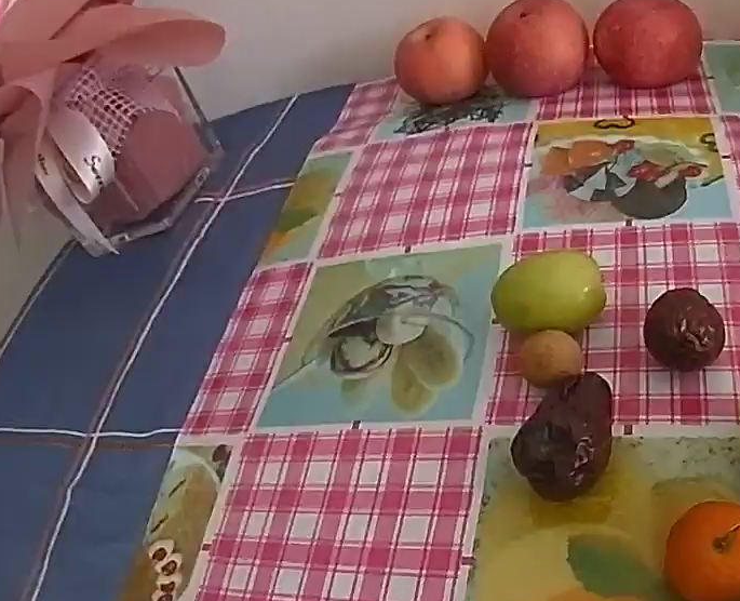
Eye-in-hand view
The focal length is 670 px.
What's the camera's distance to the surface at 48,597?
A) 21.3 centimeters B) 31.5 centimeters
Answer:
B) 31.5 centimeters
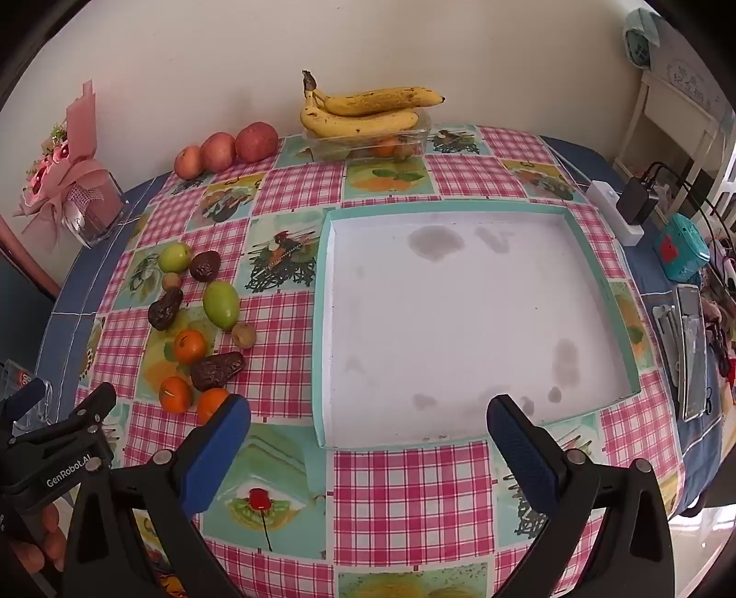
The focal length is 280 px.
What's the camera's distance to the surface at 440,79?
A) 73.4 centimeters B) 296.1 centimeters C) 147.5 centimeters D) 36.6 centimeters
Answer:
D) 36.6 centimeters
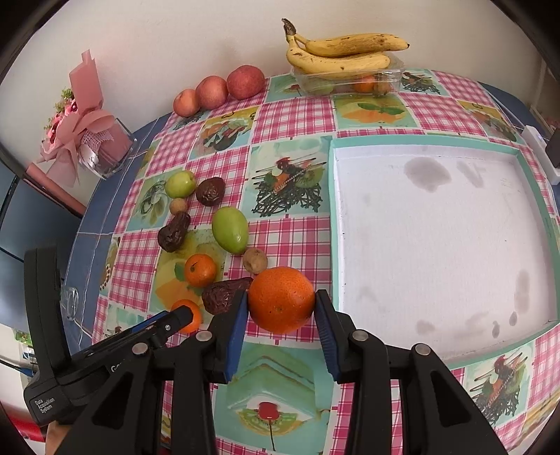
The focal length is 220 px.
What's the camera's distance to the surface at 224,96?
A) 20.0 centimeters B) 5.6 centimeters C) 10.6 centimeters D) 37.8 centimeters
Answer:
D) 37.8 centimeters
